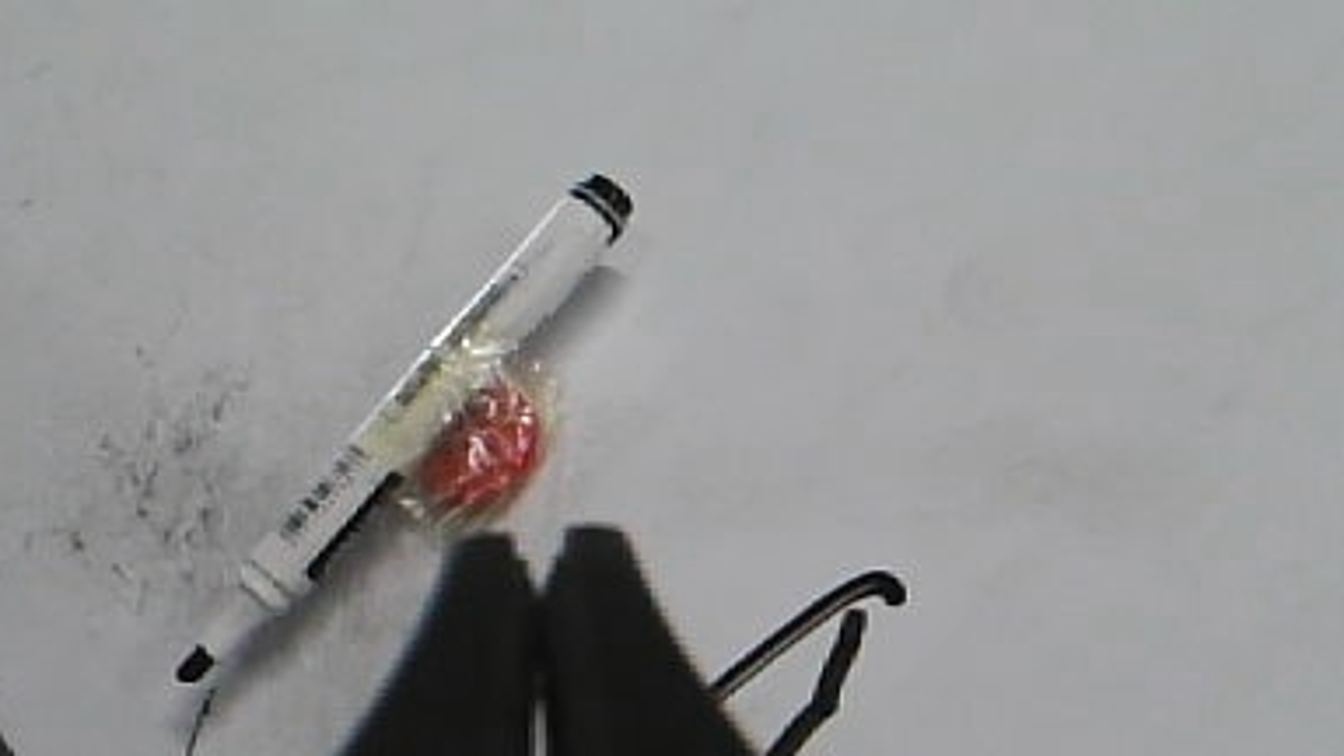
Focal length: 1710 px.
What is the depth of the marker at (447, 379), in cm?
36.2
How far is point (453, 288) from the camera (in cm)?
41.8
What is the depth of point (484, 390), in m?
0.369
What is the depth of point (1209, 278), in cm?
33.4
